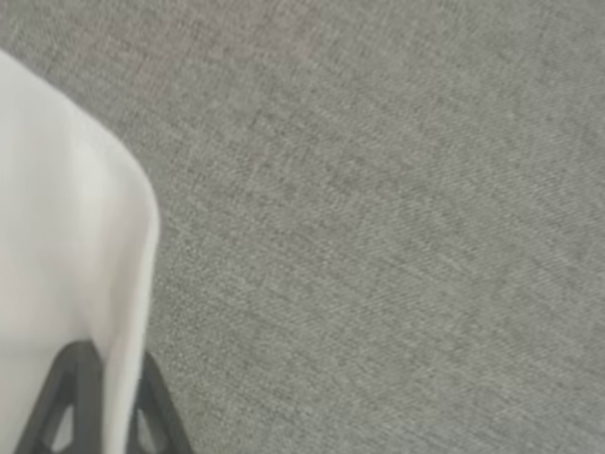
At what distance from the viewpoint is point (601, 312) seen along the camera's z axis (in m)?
0.18

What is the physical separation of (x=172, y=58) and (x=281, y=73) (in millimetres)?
24

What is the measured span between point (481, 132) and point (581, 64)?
36mm

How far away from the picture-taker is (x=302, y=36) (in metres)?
0.16

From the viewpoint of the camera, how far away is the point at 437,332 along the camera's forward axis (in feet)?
0.54

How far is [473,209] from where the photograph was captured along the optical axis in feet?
0.57

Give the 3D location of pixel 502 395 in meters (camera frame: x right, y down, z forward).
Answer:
(0.041, 0.037, 0.167)

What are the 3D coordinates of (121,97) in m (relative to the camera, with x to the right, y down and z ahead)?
(-0.036, -0.027, 0.141)

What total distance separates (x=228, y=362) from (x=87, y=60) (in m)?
0.07

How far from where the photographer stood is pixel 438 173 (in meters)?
0.17

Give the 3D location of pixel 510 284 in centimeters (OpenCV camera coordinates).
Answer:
(4.4, 1.3, 17.4)

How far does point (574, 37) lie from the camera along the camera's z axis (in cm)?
20.0

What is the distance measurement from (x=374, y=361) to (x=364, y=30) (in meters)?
0.07

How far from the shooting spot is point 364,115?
0.547ft

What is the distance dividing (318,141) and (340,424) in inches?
2.35

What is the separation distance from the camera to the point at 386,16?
0.18 m

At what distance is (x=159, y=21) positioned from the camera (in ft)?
0.49

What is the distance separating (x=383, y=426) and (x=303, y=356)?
22 mm
